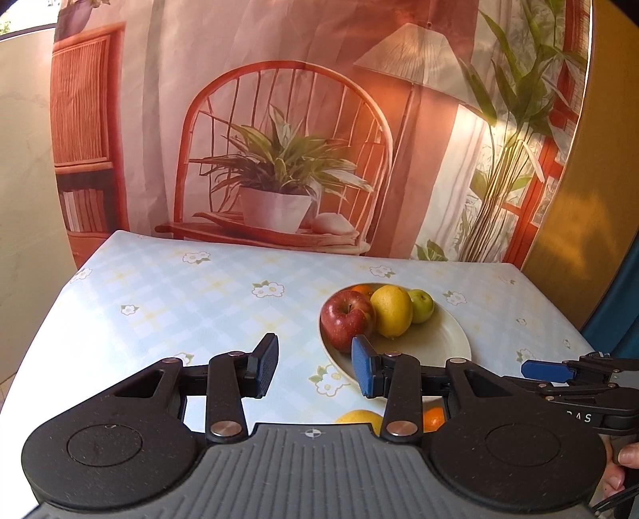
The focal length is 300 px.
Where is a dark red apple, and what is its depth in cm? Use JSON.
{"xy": [347, 316], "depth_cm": 31.1}
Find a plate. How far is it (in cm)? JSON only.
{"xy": [433, 341], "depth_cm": 36.9}
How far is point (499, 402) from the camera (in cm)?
6.2
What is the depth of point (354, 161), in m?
0.538
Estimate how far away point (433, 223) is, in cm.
64.5
